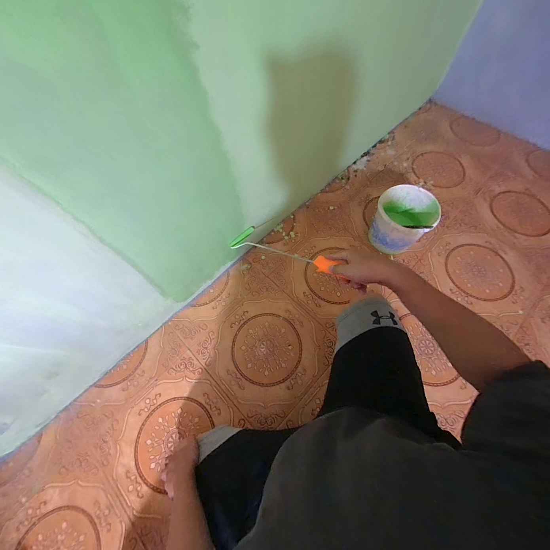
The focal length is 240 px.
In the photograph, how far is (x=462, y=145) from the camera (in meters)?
1.253

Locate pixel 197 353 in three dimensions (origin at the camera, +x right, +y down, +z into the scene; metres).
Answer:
(-0.279, 0.284, 0.859)

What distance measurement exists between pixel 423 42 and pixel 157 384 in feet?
7.435

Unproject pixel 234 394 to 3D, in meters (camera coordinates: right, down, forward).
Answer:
(-0.137, 0.400, 0.799)

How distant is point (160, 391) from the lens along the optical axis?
81.8 cm

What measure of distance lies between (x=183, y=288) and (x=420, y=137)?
1.420 metres

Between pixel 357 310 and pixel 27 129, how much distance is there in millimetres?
693

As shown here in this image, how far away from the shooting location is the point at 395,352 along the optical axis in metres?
0.572

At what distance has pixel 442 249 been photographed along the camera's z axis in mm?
991

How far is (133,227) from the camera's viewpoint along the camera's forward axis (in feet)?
1.808

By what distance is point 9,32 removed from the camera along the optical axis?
27.9 cm

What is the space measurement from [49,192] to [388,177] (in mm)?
1275

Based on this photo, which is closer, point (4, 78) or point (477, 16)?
point (4, 78)

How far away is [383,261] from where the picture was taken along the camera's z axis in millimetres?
417

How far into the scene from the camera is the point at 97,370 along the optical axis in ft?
2.625

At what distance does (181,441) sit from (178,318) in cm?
39.8

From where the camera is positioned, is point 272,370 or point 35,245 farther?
point 272,370

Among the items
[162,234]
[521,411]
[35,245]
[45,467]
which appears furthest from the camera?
[45,467]

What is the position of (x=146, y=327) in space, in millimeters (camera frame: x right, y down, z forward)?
(-443, 180, 823)

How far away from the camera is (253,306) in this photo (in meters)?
0.926

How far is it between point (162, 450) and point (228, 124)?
955 millimetres

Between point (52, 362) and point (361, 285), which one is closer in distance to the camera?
point (361, 285)

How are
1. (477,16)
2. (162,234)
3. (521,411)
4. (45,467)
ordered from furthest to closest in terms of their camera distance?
1. (477,16)
2. (45,467)
3. (162,234)
4. (521,411)
